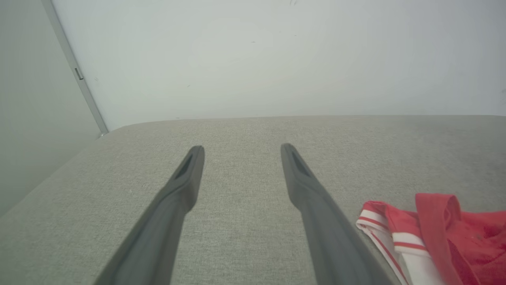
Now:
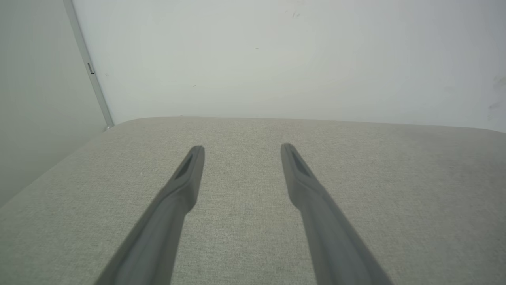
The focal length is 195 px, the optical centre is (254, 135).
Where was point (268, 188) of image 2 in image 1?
[273, 201]
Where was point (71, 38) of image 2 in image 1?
[55, 44]
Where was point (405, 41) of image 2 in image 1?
[412, 25]
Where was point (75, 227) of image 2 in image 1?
[58, 260]
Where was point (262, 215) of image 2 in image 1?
[267, 236]
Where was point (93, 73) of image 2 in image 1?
[82, 78]
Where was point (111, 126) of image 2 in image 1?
[105, 132]
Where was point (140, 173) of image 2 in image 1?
[129, 190]
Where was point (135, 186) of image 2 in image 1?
[124, 206]
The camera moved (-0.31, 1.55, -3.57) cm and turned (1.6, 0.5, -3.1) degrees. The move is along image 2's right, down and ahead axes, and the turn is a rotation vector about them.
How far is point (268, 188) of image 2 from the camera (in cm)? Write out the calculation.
In image 1: (273, 201)
Lens distortion: small
Corrected for the turn = (273, 201) rotated by (-1.6, -0.5, 3.1) degrees = (268, 208)
Disparity in y = 208 − 188 = 20 px
Pixels from centre = 208 − 135 = 73 px
Depth = (focal length × move down − pixels from centre × move ahead) ÷ disparity = (195 × 1.55 − 73 × (-3.57)) ÷ 20 = (302.25 − (-260.61)) ÷ 20 = 562.86 ÷ 20 = 28.1 cm
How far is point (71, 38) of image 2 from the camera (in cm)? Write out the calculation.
In image 1: (55, 44)
Lens distortion: too large to triangulate
Estimated depth ≈ 55.4 cm
